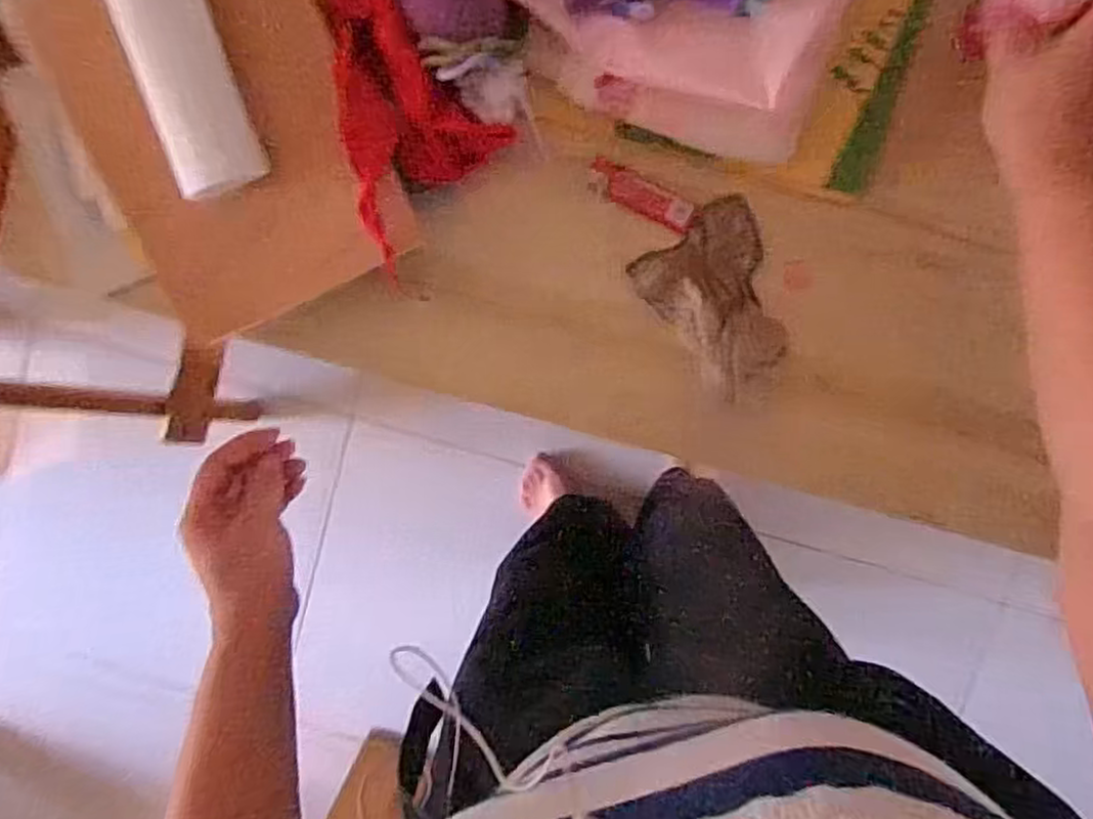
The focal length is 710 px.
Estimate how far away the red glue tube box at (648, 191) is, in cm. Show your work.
Endpoints: (590, 169), (691, 217)
Physical size ≈ 8.1 cm
Apparent size = √((691 - 590)² + (217 - 169)²) = 112 px
Distance from the camera = focal length · physical size / apparent size = 710 · 8.1 / 112 = 51.3 cm
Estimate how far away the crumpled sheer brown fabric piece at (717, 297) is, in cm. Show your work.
Endpoints: (654, 249), (762, 385)
Physical size ≈ 12.5 cm
Apparent size = √((762 - 654)² + (385 - 249)²) = 174 px
Distance from the camera = focal length · physical size / apparent size = 710 · 12.5 / 174 = 51.0 cm
